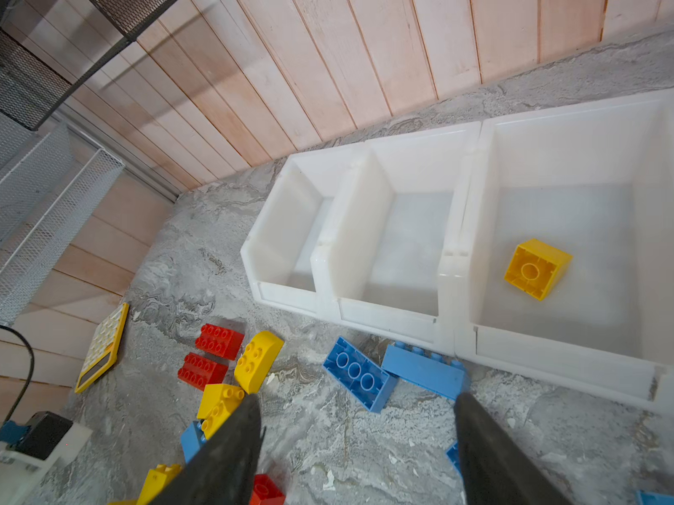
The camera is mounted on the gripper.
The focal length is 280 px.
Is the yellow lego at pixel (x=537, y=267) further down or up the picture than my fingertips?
The yellow lego at pixel (x=537, y=267) is further up in the picture.

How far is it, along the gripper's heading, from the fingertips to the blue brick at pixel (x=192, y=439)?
It's 11.7 cm.

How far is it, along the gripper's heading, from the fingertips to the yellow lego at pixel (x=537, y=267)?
It's 12.4 cm.

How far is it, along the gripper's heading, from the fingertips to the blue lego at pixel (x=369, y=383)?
It's 11.1 cm.

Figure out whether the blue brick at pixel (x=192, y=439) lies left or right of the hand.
Hmm, left.

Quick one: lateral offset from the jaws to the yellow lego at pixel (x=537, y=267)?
14.2 cm right, roughly.

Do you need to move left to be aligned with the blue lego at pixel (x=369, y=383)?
No.

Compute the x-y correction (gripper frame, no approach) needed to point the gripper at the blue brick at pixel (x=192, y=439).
Shift 16.7 cm left and 20.9 cm down.

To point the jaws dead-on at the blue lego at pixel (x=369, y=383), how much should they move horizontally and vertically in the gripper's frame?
Shift 1.3 cm right and 12.5 cm down.

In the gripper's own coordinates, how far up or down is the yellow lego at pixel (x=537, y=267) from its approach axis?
Move the gripper 2.3 cm down.

